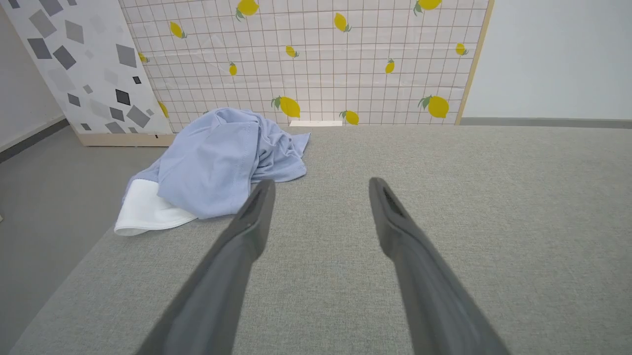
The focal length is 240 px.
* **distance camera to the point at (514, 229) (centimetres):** 25
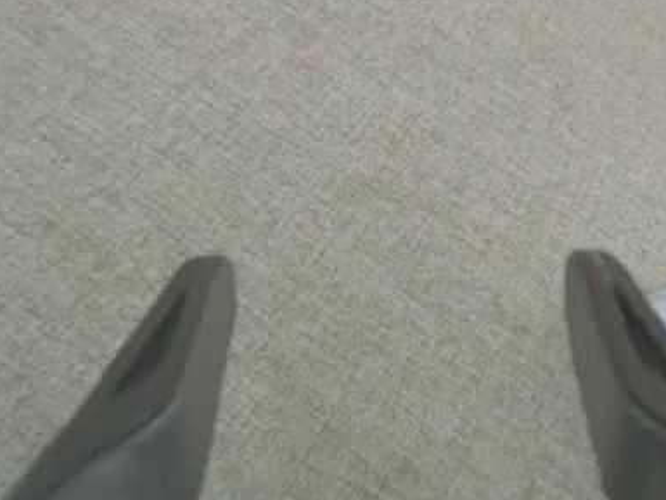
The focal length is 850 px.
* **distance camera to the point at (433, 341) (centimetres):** 17
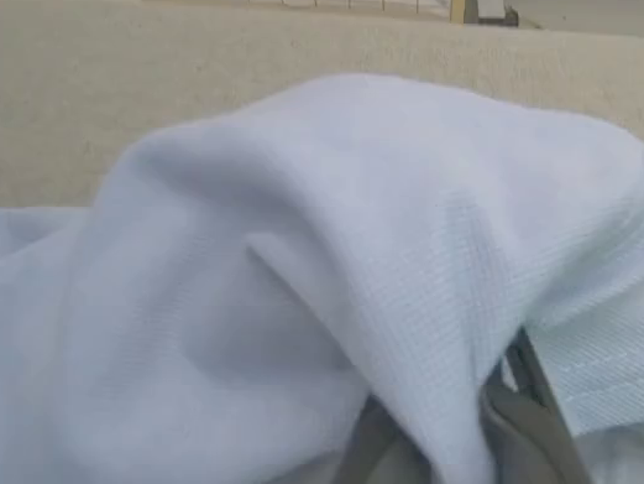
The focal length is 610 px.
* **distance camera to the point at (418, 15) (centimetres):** 88
